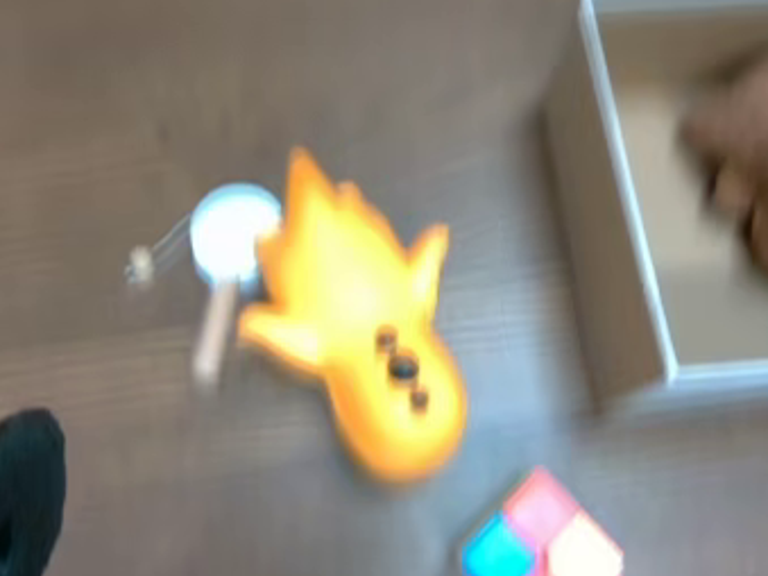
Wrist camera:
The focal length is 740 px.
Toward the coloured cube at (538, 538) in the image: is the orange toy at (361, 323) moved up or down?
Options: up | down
down
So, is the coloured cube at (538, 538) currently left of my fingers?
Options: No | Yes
No
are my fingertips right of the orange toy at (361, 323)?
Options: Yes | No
Yes
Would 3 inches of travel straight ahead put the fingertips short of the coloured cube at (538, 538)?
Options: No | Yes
Yes
